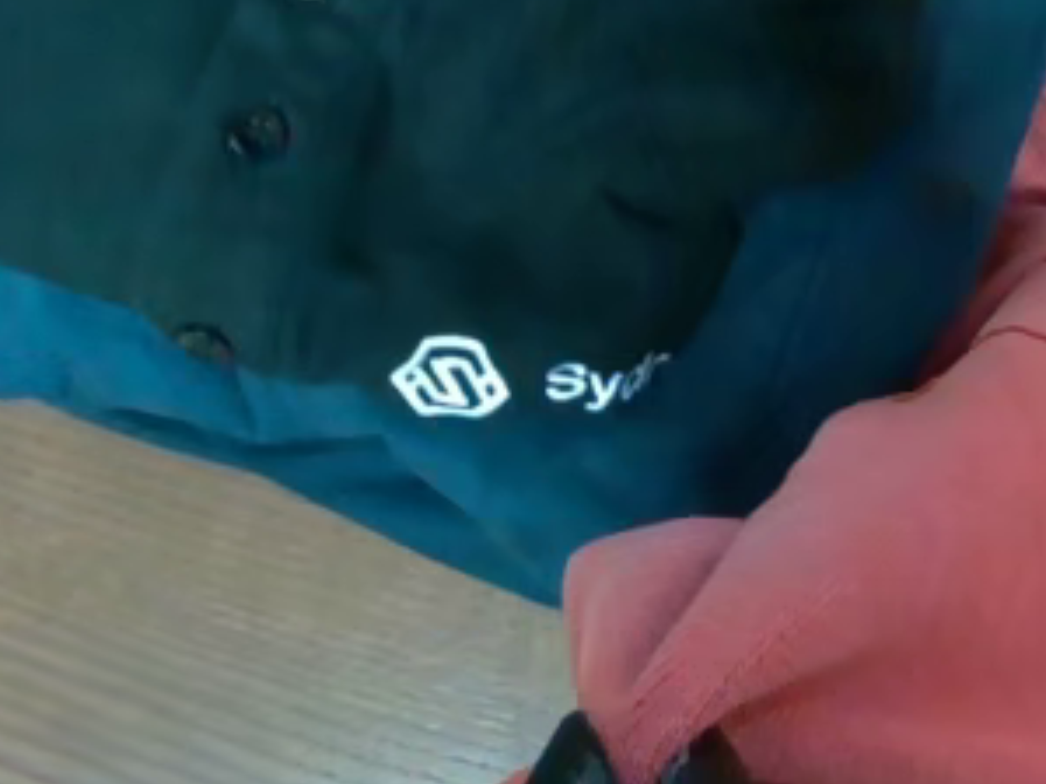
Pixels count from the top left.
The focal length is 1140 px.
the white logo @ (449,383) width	2 centimetres
